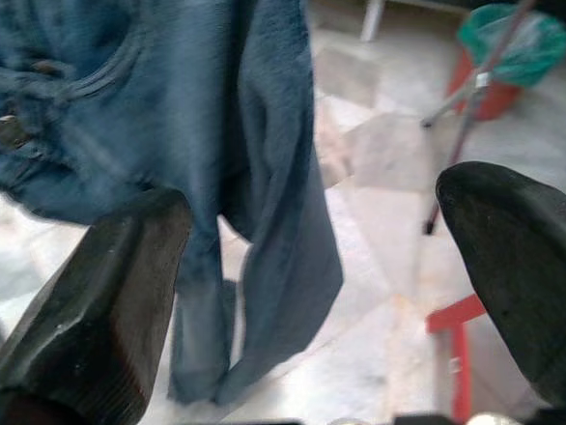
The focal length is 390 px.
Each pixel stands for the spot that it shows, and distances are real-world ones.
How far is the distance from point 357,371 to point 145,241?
773 millimetres

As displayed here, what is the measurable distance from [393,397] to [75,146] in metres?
0.728

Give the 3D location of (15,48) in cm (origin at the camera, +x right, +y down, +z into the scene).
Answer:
(-13.5, -8.3, 19.2)

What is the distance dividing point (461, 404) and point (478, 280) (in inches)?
26.92

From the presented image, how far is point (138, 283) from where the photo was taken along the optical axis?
66mm

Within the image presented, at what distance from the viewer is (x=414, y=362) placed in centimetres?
77.6

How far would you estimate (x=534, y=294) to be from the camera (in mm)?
68

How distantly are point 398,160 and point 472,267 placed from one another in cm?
101.4

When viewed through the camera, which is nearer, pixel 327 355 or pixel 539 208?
pixel 539 208

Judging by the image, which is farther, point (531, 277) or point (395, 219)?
point (395, 219)

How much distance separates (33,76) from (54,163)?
5.5cm

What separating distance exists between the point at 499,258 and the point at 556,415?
2.9 centimetres

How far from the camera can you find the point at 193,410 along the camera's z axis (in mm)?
704

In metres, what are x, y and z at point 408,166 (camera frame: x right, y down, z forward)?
(0.335, -0.124, 1.046)

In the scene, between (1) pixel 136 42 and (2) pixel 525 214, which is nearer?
(2) pixel 525 214

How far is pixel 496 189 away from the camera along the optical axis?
77 millimetres

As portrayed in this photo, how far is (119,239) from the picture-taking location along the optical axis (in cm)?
6.6

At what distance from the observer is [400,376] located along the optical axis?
0.761 metres

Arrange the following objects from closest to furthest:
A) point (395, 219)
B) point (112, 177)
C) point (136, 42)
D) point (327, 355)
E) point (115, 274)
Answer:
point (115, 274) < point (136, 42) < point (112, 177) < point (327, 355) < point (395, 219)

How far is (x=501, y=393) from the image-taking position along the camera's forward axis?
757mm

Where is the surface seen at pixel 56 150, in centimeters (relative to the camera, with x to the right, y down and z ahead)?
(-13.4, -3.7, 22.7)

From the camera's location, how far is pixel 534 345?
70mm

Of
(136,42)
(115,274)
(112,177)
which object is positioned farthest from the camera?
(112,177)
